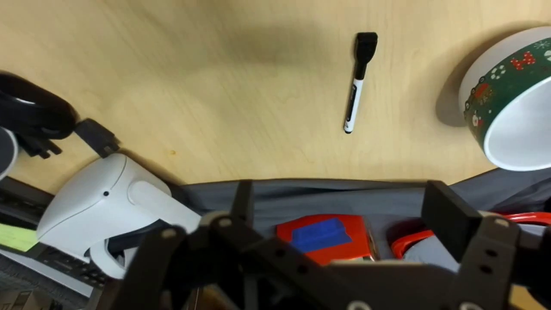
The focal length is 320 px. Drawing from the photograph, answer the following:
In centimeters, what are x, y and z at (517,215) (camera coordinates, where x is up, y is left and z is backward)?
(-8.1, -33.0, -43.6)

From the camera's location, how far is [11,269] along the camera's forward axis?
96.4cm

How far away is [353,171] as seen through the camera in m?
0.445

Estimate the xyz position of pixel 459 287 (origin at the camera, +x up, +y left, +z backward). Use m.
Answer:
(-0.032, -0.044, -0.076)

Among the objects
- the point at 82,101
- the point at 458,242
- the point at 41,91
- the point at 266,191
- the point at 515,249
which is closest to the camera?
the point at 515,249

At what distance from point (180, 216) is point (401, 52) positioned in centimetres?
31.0

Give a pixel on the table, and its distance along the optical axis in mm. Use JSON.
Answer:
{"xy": [215, 94], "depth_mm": 347}

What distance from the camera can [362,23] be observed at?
0.971ft

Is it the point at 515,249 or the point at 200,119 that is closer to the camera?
the point at 515,249

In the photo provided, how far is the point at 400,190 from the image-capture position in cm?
44.1

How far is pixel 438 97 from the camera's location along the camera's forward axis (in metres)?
0.359

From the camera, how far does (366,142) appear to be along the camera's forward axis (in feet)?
1.328

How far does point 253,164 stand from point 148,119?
14.3 centimetres

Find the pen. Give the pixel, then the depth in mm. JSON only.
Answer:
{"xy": [355, 92], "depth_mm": 344}

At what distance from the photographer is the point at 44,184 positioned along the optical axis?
44.5 cm

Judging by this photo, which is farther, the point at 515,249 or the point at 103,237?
the point at 103,237

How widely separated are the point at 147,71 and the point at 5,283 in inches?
43.31

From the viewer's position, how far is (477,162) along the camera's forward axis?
44.1 centimetres

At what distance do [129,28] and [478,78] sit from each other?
12.87 inches
